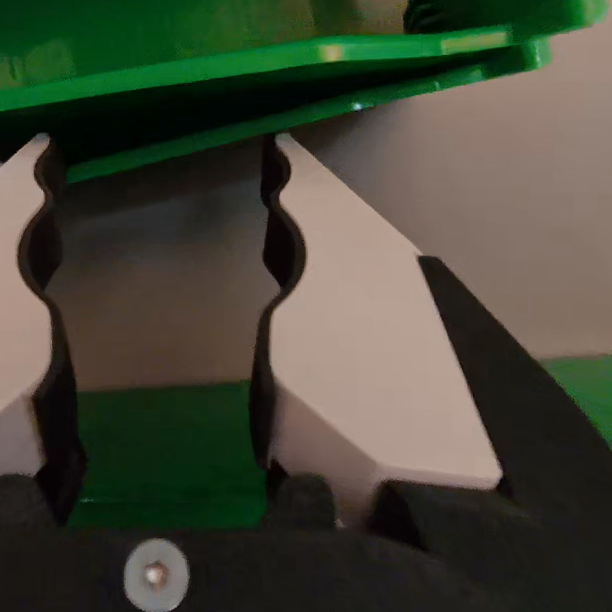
Going straight from the surface at (x=170, y=373) to the surface at (x=28, y=435) covers 0.19 meters.
Between the surface at (x=213, y=256) and the surface at (x=336, y=301), the one lying at greater depth is the surface at (x=213, y=256).
The z-distance from the camera to the surface at (x=296, y=400) is 0.08 meters.
Going straight from the surface at (x=213, y=256) to the surface at (x=308, y=31) covers 0.10 meters.
In the real scene, the surface at (x=296, y=400) and the surface at (x=361, y=482) are separated by 0.01 meters, point to point.
The camera is separated from the surface at (x=308, y=31) by 0.18 meters.
The depth of the surface at (x=170, y=373) is 0.25 meters.
The camera is separated from the surface at (x=361, y=482) by 0.07 meters.
